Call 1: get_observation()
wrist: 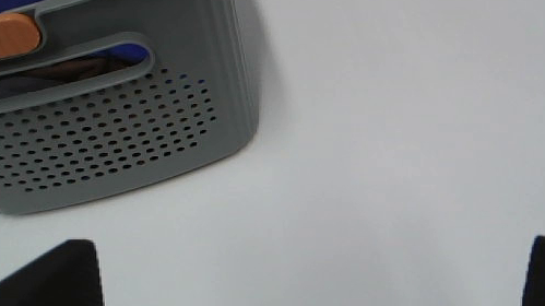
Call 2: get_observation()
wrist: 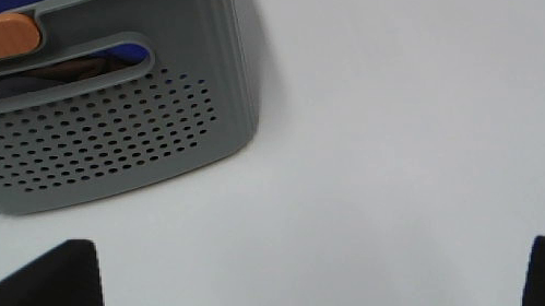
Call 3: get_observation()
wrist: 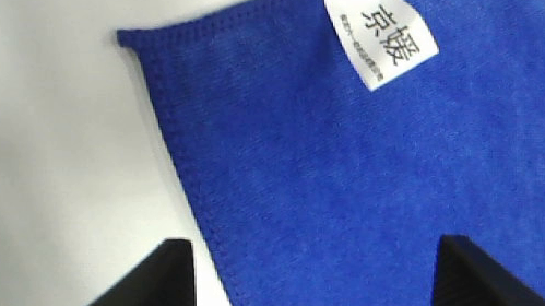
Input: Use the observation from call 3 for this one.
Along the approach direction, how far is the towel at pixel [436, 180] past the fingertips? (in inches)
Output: That'd be 3.2 in.
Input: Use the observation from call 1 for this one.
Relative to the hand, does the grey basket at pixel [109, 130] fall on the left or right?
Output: For the grey basket at pixel [109, 130], it's left.
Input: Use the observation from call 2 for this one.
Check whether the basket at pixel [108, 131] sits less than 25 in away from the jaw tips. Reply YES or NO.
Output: YES.
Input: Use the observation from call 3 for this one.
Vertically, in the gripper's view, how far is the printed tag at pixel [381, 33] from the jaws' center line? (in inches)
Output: The printed tag at pixel [381, 33] is 1.7 in up.
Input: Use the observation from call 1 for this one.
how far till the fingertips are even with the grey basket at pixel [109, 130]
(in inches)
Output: 10.0 in along the approach axis.
